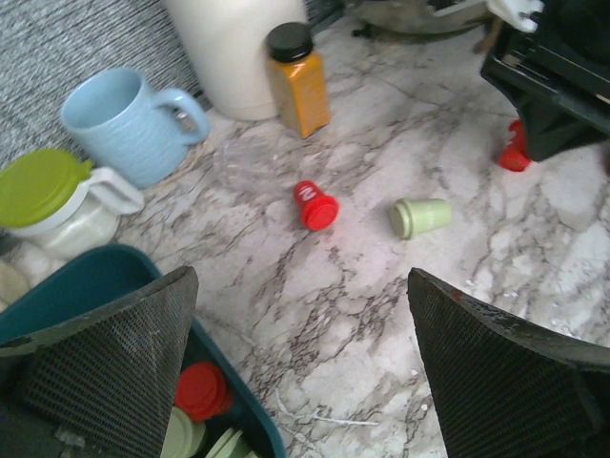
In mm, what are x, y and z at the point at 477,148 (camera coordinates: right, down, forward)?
(170, -81, 367)

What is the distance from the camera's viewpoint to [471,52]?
0.439 m

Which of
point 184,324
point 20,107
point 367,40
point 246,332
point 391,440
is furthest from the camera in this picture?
point 367,40

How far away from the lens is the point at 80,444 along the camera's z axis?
3.09 inches

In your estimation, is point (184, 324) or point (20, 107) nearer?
point (184, 324)

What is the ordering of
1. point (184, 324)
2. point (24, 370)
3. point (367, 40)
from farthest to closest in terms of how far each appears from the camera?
point (367, 40) > point (184, 324) > point (24, 370)

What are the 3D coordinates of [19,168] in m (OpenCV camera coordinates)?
(-0.259, -0.056, 0.335)

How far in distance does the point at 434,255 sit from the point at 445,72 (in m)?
0.238

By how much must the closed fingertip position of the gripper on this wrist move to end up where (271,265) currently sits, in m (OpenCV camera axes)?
(-0.024, 0.014, 0.188)

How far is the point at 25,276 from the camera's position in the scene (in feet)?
1.228

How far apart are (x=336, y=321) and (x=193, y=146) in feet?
0.837

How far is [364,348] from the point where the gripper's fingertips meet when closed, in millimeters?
165

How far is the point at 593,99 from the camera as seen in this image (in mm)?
242

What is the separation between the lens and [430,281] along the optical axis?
0.124 meters

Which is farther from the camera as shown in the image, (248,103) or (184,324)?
(248,103)

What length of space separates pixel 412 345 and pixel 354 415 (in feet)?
0.219

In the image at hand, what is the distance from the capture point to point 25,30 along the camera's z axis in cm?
36.0

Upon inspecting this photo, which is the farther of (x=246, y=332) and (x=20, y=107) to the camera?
(x=20, y=107)

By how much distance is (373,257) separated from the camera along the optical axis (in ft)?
1.070

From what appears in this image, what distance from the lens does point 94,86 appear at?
15.05 inches

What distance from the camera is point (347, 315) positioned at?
30.4cm

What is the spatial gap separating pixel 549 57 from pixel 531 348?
0.231 metres

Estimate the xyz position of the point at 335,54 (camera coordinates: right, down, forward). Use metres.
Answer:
(0.039, -0.225, 0.476)

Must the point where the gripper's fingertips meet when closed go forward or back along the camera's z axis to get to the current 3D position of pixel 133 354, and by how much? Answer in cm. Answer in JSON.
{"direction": "back", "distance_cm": 5.2}

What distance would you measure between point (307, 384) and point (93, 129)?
0.288 m

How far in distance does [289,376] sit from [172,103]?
26.9cm

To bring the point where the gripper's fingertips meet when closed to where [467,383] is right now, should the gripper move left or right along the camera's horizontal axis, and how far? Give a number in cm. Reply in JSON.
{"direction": "right", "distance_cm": 4.8}
